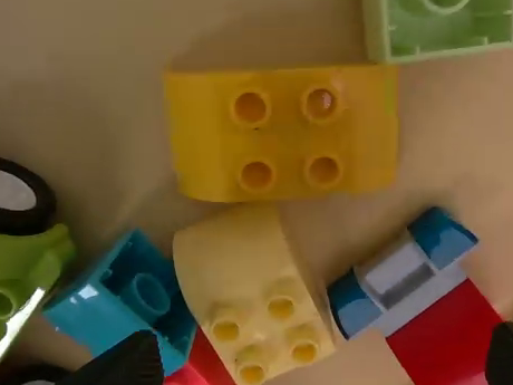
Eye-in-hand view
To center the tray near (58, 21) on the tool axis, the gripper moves 7 centimeters left and 6 centimeters up.
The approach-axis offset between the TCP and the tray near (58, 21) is 5 centimeters.
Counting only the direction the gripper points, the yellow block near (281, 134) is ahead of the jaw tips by 3 centimeters.
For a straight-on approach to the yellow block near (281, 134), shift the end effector 1 centimeter left and 4 centimeters up.
